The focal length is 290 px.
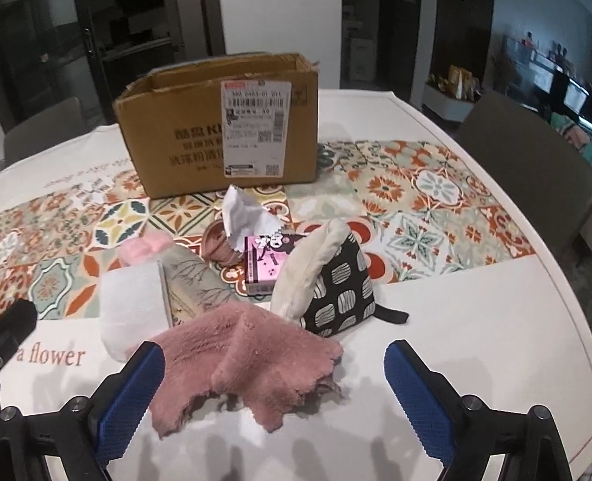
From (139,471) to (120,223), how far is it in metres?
0.30

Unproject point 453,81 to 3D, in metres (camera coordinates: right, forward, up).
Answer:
(1.339, 1.866, 1.355)

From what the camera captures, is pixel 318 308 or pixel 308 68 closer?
pixel 318 308

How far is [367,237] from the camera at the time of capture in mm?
310

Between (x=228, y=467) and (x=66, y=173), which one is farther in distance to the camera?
(x=66, y=173)

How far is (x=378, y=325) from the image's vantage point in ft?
0.78

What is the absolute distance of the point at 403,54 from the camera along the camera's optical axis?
239.8cm

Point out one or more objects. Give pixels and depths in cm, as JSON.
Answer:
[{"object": "white table", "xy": [478, 359], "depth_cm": 21.0}, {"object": "cardboard box", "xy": [219, 133], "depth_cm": 30.2}]

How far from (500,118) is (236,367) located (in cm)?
63.8

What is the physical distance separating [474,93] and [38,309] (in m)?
2.87

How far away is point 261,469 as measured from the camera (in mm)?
155

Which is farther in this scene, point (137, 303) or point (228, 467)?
point (137, 303)

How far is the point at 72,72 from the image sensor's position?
6.341 ft

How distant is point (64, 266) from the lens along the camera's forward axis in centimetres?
27.8

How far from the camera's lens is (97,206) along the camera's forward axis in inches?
14.17

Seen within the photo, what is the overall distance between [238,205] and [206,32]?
1.39 metres

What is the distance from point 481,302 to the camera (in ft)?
0.83

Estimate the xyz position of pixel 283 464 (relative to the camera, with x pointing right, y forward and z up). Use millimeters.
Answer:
(-6, 158, -160)
